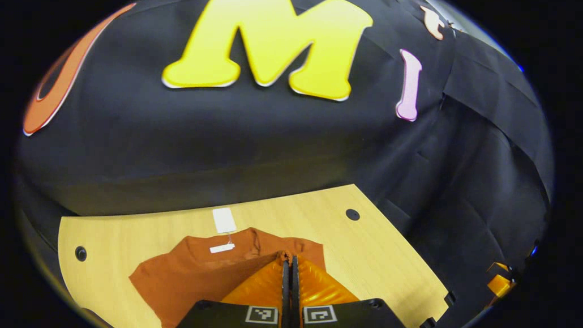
Is the spot at pixel (192, 298) or is the spot at pixel (162, 172) the farther one from the camera? Answer: the spot at pixel (162, 172)
Is the spot at pixel (437, 249) or is the spot at pixel (278, 102) the farther one from the camera? Answer: the spot at pixel (437, 249)
Is the spot at pixel (419, 264) or is the spot at pixel (221, 98) the farther one from the camera? Answer: the spot at pixel (419, 264)
What's the 3D distance the spot at pixel (437, 249) to the spot at pixel (265, 46)? Answer: approximately 117.0 cm
How far off is the spot at pixel (265, 46) from whoever took this picture? Answer: approximately 24.5 cm
How far are the spot at pixel (192, 298) and the spot at pixel (419, 264) from each other? Answer: approximately 64.7 cm
Distance of the spot at pixel (278, 102) relative to the spot at pixel (162, 172)? Answer: approximately 28.4 cm
